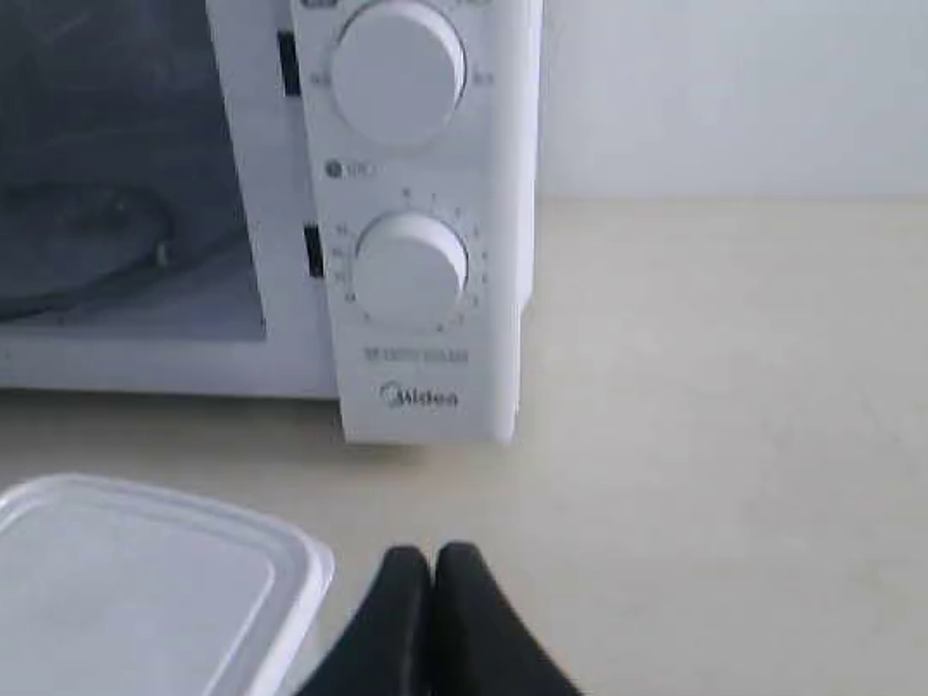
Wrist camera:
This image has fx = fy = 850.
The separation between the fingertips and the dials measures 22 centimetres.
